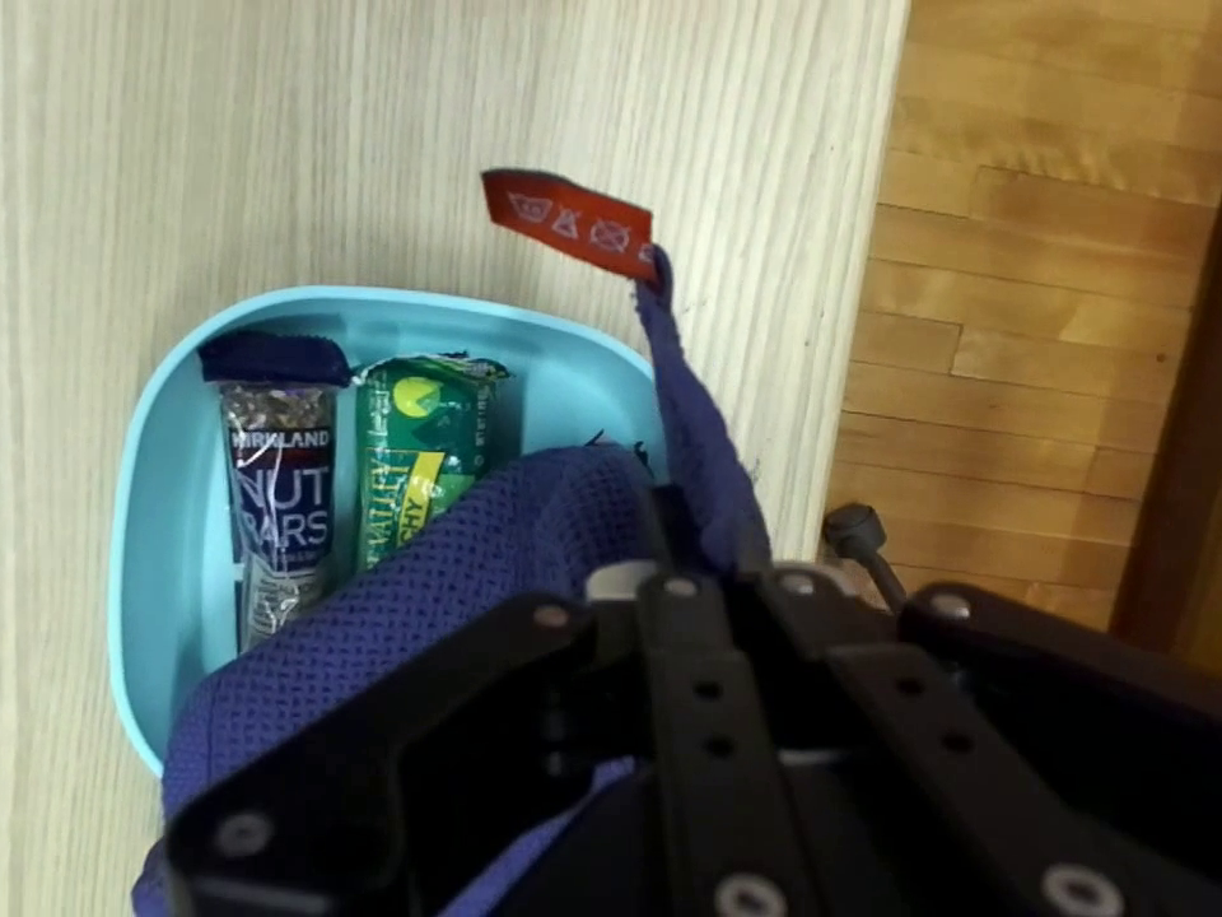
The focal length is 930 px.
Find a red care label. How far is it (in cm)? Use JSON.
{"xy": [579, 220], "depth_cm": 30.6}
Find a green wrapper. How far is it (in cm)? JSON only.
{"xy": [421, 392], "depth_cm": 28.7}
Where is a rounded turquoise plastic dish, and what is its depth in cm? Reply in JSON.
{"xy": [579, 392], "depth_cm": 31.7}
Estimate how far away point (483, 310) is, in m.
0.280
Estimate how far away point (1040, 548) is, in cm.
113.5
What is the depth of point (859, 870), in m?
0.081
